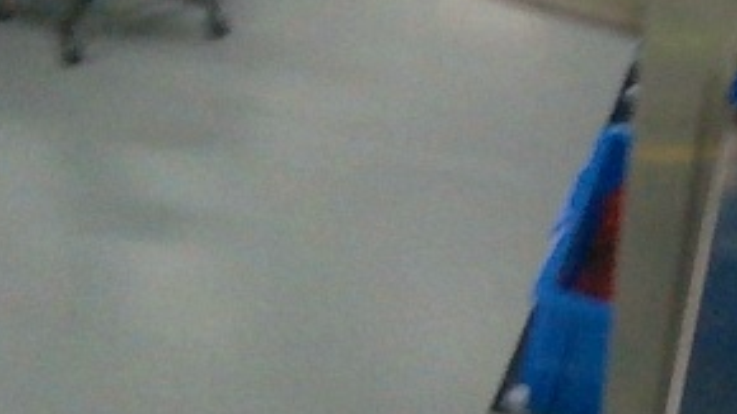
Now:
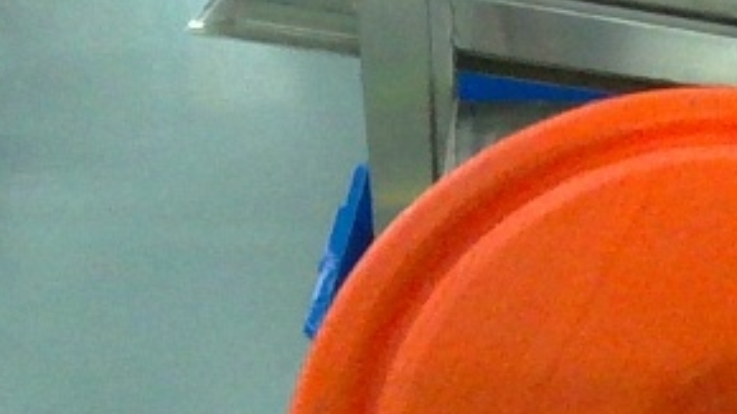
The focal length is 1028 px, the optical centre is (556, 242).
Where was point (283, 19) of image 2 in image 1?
out of view
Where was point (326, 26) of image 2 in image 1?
[610, 4]
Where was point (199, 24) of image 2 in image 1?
out of view
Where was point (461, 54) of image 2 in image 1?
out of view
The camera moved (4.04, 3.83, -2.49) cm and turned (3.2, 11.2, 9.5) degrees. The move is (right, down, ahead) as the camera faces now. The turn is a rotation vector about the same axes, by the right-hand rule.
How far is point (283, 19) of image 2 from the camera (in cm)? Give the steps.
Match in image 1: out of view, so can't triangulate
Depth by eye ≈ 76.1 cm
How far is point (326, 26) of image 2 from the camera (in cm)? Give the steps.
Match in image 1: (610, 4)
Lens distortion: small
Without the rotation = (610, 4) rotated by (-3.2, -11.2, -9.5) degrees = (374, 72)
Shift in x = 374 - 326 = 48 px
Pixels from centre = 374 - 556 = -182 px
Depth = (focal length × move right - pixels from centre × move ahead) / shift = (1028 × 4.04 - (-182) × (-2.49)) / 48 = (4153.12 - 453.18) / 48 = 3699.94 / 48 = 77.1 cm
